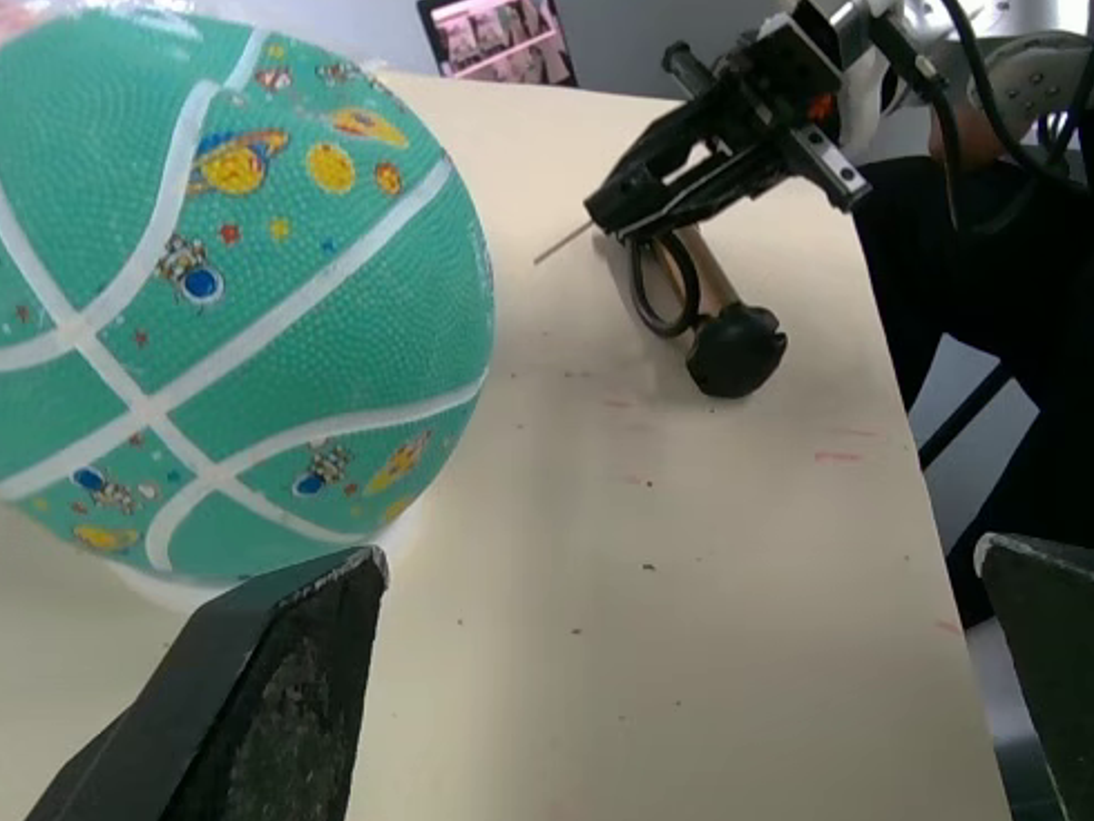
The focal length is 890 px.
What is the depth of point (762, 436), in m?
0.371
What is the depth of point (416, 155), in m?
0.220
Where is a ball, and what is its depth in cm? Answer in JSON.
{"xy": [190, 311], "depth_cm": 18.4}
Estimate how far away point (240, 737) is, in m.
0.063
